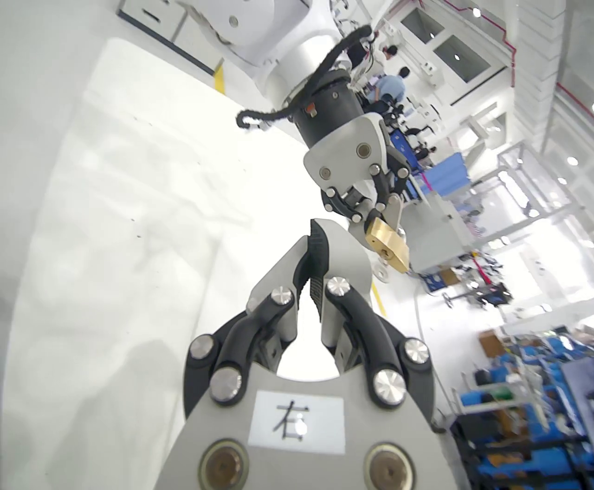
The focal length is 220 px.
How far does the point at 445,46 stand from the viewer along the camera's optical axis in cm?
528.5

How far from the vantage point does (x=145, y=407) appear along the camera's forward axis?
183mm

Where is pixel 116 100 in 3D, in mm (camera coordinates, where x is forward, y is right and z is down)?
(320, -297, -209)

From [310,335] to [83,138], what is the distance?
0.432 meters

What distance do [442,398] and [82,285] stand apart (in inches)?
118.90

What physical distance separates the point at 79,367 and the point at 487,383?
4.713 m

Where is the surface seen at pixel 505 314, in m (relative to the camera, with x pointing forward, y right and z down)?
(5.499, 5.320, 2.144)

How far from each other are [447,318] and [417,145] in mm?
2973

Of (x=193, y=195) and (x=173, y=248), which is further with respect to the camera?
(x=193, y=195)

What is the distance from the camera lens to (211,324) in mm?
262

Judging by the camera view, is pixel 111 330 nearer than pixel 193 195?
Yes

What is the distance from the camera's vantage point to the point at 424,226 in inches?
121.65

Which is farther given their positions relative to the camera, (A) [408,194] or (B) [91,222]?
(A) [408,194]

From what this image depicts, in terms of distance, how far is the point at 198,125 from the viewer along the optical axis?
1.390 ft

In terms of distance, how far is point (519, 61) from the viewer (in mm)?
4128

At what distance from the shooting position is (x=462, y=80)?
17.283 ft

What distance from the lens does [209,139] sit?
424 mm
